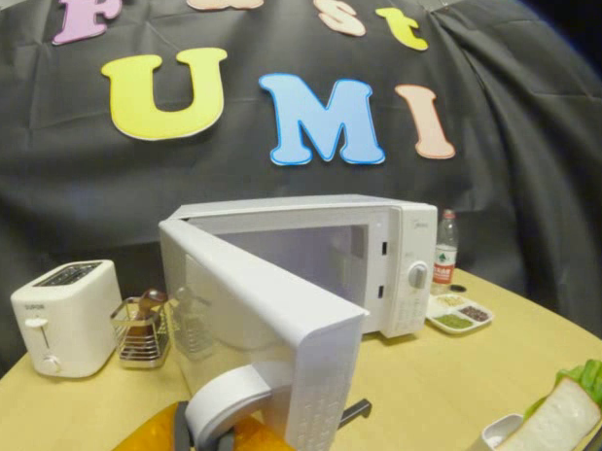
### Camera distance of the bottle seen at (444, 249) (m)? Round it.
0.73 meters

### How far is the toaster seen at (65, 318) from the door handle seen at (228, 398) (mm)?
395 millimeters

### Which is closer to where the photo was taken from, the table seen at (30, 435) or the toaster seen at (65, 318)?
the table

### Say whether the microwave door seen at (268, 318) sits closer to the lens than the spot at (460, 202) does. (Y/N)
Y

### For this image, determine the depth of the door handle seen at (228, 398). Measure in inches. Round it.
4 inches

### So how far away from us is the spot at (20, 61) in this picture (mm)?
524 millimeters

